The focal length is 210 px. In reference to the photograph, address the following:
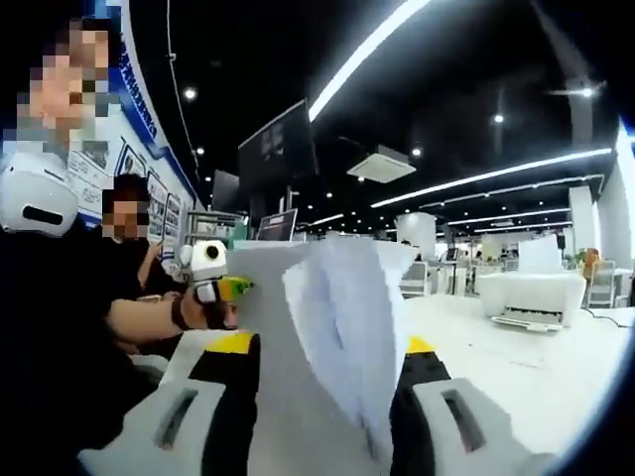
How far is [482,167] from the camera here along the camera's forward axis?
2.993 m

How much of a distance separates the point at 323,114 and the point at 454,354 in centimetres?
304.2

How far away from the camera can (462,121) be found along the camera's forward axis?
2085 mm

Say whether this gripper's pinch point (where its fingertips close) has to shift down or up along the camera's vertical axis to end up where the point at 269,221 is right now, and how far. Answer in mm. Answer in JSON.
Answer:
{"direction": "up", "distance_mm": 152}

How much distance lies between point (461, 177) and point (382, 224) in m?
2.425

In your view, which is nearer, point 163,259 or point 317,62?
point 317,62

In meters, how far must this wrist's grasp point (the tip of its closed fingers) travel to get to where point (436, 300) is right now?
0.968

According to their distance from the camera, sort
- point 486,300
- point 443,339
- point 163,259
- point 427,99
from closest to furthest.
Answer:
point 443,339, point 486,300, point 427,99, point 163,259

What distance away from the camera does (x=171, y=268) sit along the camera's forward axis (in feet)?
10.017

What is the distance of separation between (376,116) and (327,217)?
3.129 meters

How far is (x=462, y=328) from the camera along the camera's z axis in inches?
18.39

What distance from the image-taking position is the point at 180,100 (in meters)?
1.959

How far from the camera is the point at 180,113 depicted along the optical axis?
85.05 inches

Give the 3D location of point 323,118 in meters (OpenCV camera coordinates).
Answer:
(0.082, -1.769, 2.659)

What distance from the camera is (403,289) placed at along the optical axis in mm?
2954

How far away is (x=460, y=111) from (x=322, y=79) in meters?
1.874

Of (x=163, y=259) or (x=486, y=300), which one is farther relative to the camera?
(x=163, y=259)

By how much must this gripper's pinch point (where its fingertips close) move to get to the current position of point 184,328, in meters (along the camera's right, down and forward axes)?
(-0.254, 0.105, 0.169)

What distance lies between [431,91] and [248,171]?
2.362 metres

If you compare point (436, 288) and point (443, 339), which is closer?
point (443, 339)

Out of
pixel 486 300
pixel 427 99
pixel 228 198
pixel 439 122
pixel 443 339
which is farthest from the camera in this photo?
pixel 439 122

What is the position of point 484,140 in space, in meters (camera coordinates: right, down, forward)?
(2.696, -1.627, 2.279)

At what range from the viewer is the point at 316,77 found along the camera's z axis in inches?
73.94

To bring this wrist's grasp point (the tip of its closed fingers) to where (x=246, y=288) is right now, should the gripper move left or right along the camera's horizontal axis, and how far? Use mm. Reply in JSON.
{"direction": "left", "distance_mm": 93}

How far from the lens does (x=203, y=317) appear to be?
0.298 meters

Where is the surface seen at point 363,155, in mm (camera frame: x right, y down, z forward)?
(757, -1428, 3232)

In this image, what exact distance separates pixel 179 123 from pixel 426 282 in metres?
4.572
